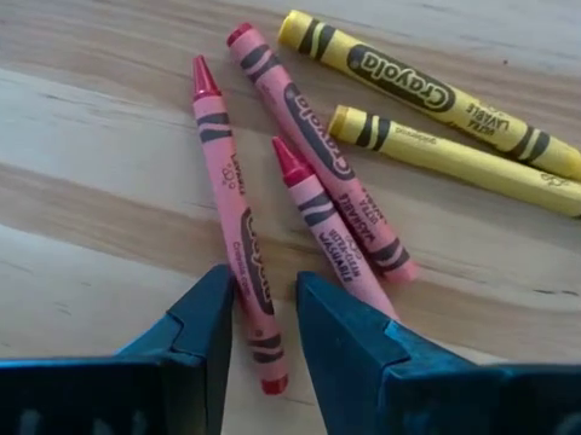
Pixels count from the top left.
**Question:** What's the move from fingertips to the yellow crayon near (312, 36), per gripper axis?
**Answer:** Shift 0.7 cm to the right, 6.3 cm up and 0.3 cm forward.

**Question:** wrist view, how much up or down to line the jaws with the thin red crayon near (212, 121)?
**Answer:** Estimate: 4.4 cm up.

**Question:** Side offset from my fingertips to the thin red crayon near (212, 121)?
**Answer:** Roughly 1.6 cm to the left for the thin red crayon near (212, 121).

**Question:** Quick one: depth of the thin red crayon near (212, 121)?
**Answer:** 9.4 cm, roughly.

